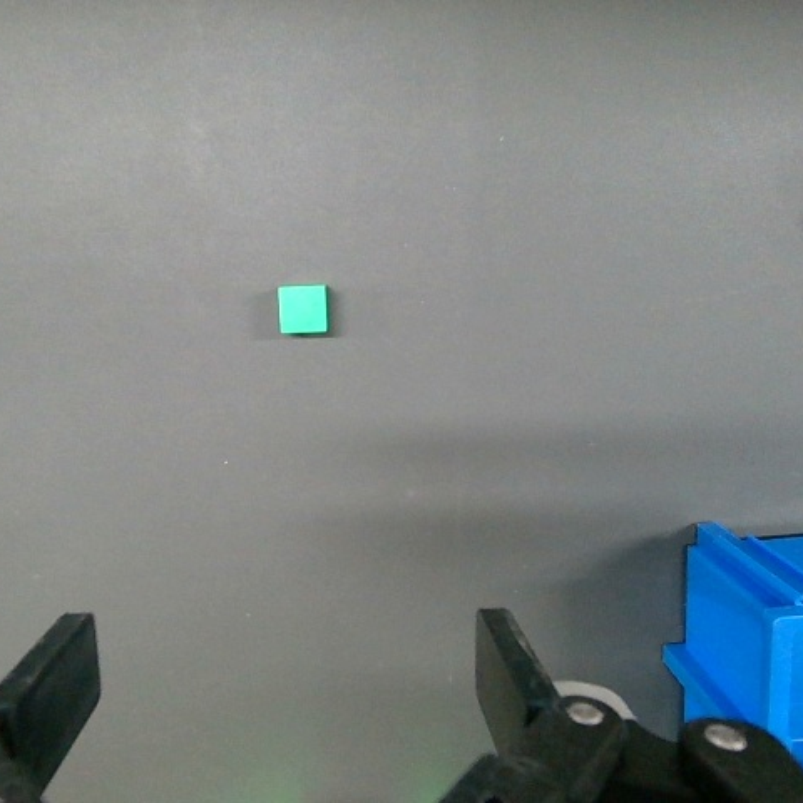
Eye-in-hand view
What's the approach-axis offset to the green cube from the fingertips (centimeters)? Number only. 33.9
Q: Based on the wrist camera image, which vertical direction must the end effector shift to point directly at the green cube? up
